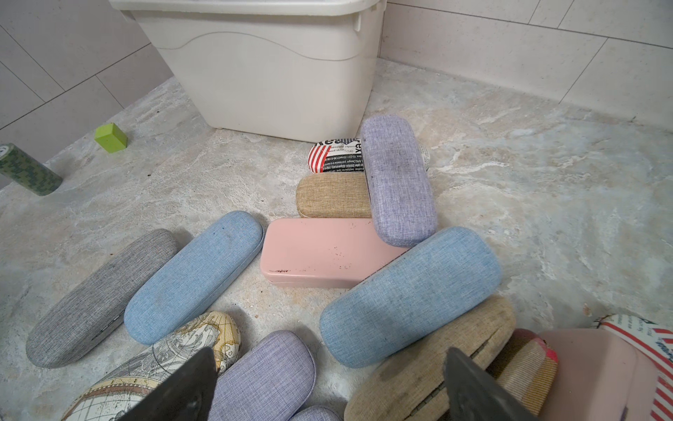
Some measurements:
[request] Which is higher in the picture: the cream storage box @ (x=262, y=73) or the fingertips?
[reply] the cream storage box @ (x=262, y=73)
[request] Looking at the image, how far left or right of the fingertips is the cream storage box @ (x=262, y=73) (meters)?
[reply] left: 0.080
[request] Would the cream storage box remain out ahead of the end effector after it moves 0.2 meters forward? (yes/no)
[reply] yes
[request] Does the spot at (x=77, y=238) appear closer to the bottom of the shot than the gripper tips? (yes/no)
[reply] no
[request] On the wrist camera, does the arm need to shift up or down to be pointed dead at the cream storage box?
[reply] up
